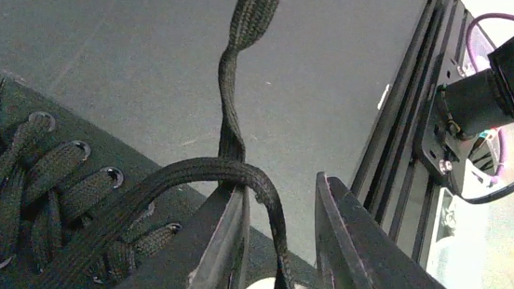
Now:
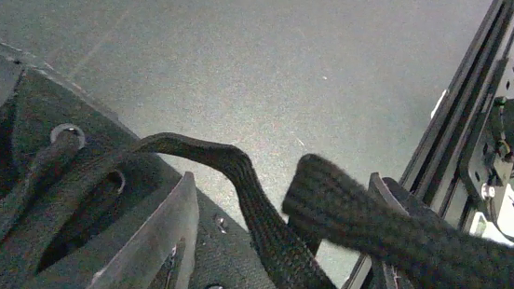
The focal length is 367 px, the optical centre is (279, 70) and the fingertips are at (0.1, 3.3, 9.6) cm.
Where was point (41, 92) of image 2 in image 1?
[18, 92]
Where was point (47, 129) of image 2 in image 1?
[25, 114]
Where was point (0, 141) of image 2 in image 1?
out of view
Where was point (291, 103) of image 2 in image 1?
[241, 106]
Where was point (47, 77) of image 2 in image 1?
[22, 84]
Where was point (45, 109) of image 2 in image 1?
[22, 102]
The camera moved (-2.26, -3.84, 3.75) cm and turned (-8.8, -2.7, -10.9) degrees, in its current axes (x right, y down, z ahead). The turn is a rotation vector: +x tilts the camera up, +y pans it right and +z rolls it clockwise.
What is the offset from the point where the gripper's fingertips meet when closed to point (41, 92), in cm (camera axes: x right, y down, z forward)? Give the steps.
In image 1: (18, 92)
Lens distortion: small
Corrected for the turn = (18, 92) rotated by (8.8, 2.7, 10.9) degrees = (46, -11)
Shift in y = -11 - 92 = -103 px
Pixels from centre = -11 - 70 = -81 px
Depth = (focal length * move down - pixels from centre * move ahead) / shift = (367 * (-3.84) - (-81) * 3.75) / (-103) = (-1409.28 - (-303.75)) / (-103) = -1105.53 / (-103) = 10.7 cm
Right of the camera = (x - centre x) * depth / focal length = (41 - 279) * 10.7 / 367 = -6.9 cm
Down from the camera = (y - centre y) * depth / focal length = (92 - 70) * 10.7 / 367 = 0.6 cm
Offset = (right, down, depth) - fingertips = (-6.9, 0.6, 10.7) - (0.1, 3.3, 9.6) = (-7.0, -2.7, 1.1) cm
Between the fingers? no
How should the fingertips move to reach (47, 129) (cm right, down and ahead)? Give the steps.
In image 1: (25, 114)
Lens distortion: small
Corrected for the turn = (25, 114) rotated by (8.8, 2.7, 10.9) degrees = (51, 11)
Shift in y = 11 - 129 = -118 px
Pixels from centre = 11 - 70 = -59 px
Depth = (focal length * move down - pixels from centre * move ahead) / shift = (367 * (-3.84) - (-59) * 3.75) / (-118) = (-1409.28 - (-221.25)) / (-118) = -1188.03 / (-118) = 10.1 cm
Right of the camera = (x - centre x) * depth / focal length = (47 - 279) * 10.1 / 367 = -6.4 cm
Down from the camera = (y - centre y) * depth / focal length = (129 - 70) * 10.1 / 367 = 1.6 cm
Offset = (right, down, depth) - fingertips = (-6.4, 1.6, 10.1) - (0.1, 3.3, 9.6) = (-6.5, -1.7, 0.5) cm
Between the fingers? no
